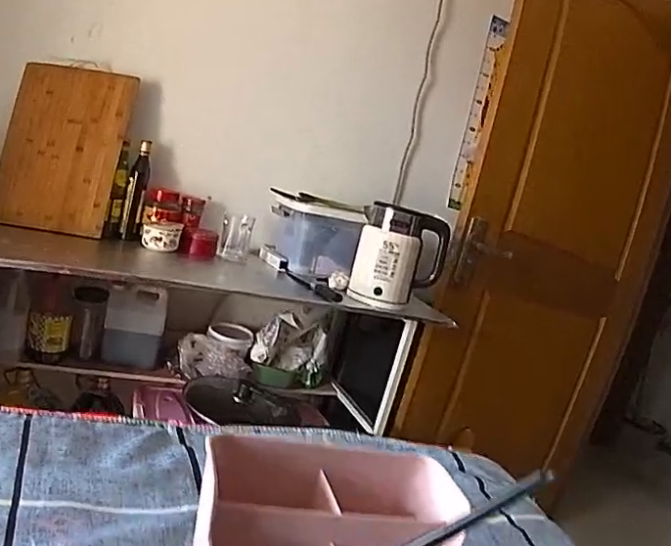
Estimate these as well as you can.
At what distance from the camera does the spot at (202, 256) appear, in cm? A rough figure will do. 152 centimeters
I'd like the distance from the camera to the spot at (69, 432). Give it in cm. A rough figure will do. 52 centimeters
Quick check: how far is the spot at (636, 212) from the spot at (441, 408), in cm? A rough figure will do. 91 centimeters
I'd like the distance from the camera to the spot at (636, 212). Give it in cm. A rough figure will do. 178 centimeters
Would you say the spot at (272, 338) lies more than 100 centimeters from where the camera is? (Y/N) Y
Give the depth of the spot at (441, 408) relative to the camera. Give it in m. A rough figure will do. 1.67 meters
